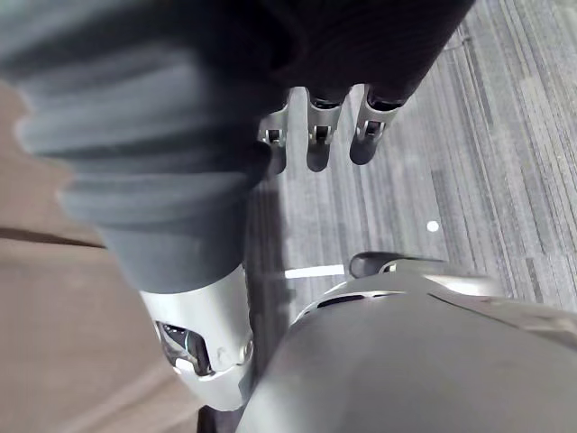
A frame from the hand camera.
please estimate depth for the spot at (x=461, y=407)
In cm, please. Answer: 8.5 cm
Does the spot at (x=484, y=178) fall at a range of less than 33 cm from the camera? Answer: No
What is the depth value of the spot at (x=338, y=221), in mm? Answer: 643 mm
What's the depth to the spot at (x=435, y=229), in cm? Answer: 58.7 cm
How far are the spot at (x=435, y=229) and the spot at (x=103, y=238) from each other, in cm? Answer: 64.4 cm
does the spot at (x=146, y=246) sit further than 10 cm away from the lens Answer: No
